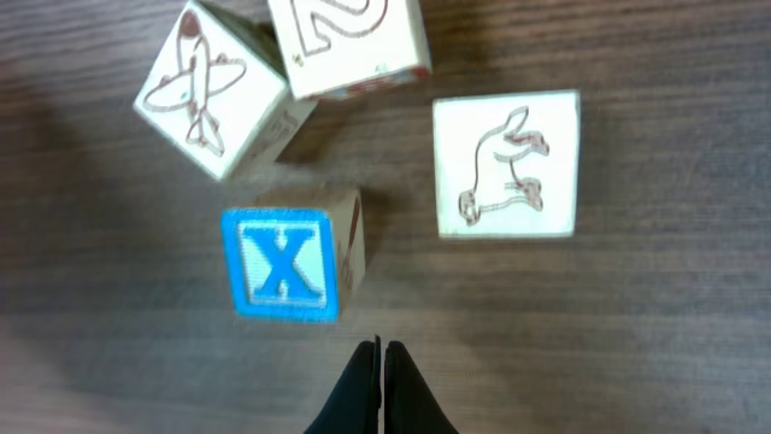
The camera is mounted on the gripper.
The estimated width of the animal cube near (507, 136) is 0.03m.
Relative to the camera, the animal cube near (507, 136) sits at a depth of 0.08m.
